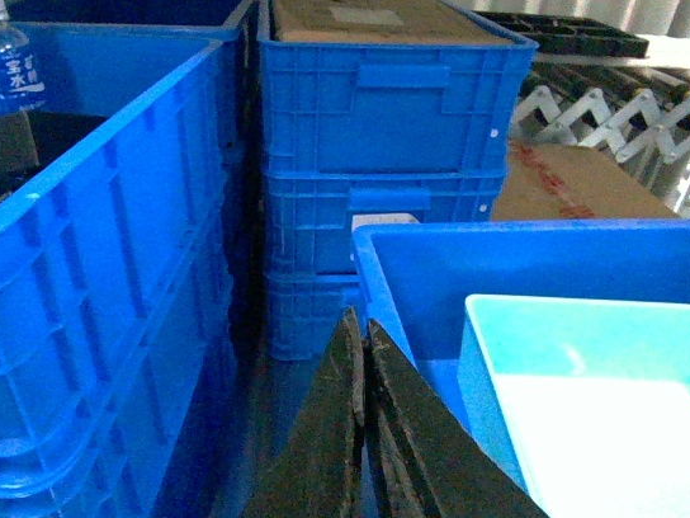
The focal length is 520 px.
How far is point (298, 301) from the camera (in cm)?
74.0
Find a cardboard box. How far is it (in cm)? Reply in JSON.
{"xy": [557, 182], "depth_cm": 94.7}
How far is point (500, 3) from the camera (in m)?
1.590
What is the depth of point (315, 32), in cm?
58.5
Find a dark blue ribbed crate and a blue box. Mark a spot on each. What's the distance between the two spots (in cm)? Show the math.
Dark blue ribbed crate: pixel (24, 307), depth ≈ 24.8 cm
Blue box: pixel (348, 108), depth ≈ 59.8 cm
Gap across the image ≈ 25.4 cm
Depth gap = 59.8 − 24.8 = 35.0 cm
Total distance = √(gap across the image² + depth gap²) = √(25.4² + 35.0²) = 43.2 cm
